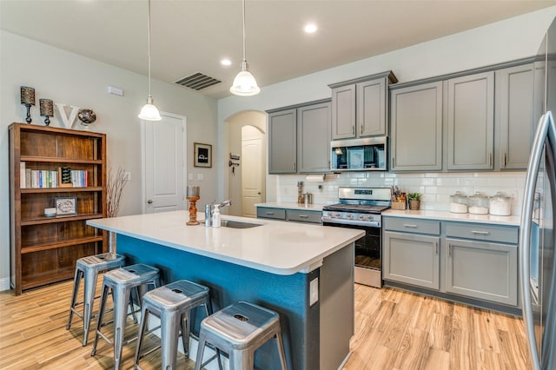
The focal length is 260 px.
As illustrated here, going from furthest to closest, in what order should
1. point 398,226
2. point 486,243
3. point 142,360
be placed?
1. point 398,226
2. point 486,243
3. point 142,360

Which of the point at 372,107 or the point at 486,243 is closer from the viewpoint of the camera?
the point at 486,243

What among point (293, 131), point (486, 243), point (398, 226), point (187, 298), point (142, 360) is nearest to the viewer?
point (187, 298)

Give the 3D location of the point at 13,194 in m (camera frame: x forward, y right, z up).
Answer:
(2.95, -2.94, -0.11)

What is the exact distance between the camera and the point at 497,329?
2240 mm

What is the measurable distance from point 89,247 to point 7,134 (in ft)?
5.42

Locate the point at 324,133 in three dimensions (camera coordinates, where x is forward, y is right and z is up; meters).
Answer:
(3.82, 0.67, 0.75)

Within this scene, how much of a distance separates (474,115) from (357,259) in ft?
6.62

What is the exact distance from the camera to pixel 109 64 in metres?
3.84

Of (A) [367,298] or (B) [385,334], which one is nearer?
(B) [385,334]

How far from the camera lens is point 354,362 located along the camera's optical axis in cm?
186

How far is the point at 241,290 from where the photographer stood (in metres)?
1.66

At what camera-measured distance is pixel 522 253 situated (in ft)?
3.10

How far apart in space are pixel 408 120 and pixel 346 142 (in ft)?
2.53

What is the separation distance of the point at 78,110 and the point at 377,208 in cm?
404

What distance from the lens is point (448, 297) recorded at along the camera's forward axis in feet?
8.98

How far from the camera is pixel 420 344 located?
2.06 metres

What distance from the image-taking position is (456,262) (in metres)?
2.63

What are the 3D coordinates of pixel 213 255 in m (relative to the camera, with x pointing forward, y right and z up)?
(1.41, -0.34, -0.38)

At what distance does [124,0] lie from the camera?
2471 millimetres

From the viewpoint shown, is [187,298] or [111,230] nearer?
[187,298]

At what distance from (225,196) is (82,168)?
99.5 inches

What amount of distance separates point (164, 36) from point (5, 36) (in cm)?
177
